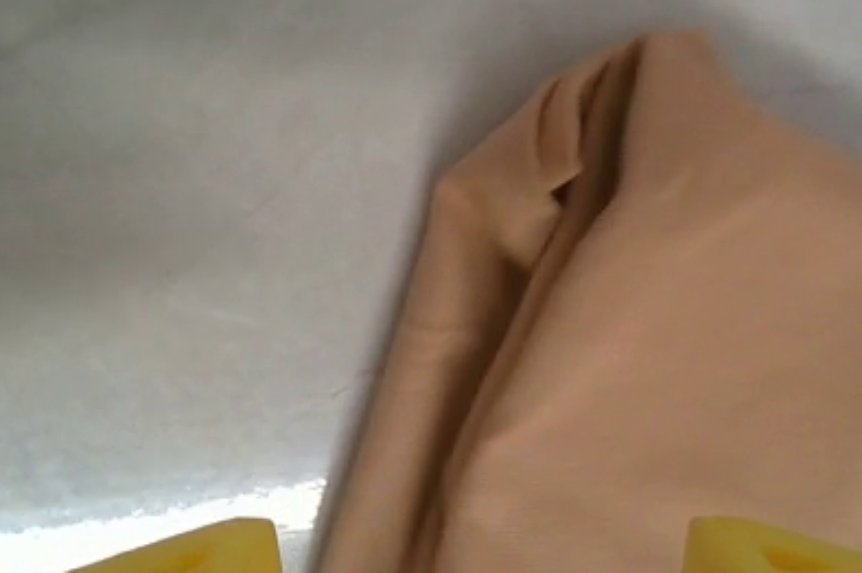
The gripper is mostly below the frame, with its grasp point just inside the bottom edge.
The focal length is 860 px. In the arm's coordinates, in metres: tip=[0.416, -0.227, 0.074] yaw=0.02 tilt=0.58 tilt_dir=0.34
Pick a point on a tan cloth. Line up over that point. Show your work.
Tan cloth: pixel (679, 313)
Spot straight below the gripper: (315, 395)
Error right in the picture ≈ 0.060 m
Error up in the picture ≈ 0.006 m
Picture right, in the arm's axes = (cos(yaw), sin(yaw)) = (cos(0.02), sin(0.02)) = (1.000, 0.020)
Picture up, in the arm's axes = (-sin(yaw), cos(yaw)) = (-0.020, 1.000)
Move = error right · picture right + error up · picture up = 0.060 · (1.000, 0.020) + 0.006 · (-0.020, 1.000) = (0.060, 0.007) m
Target = tip + move = (0.416, -0.227) + (0.060, 0.007) = (0.476, -0.220) m
Distance to move = √(0.060² + 0.007²) = 0.060 m
Lined up before the move (within 0.02 m)? 0.060 ≥ 0.02, so no
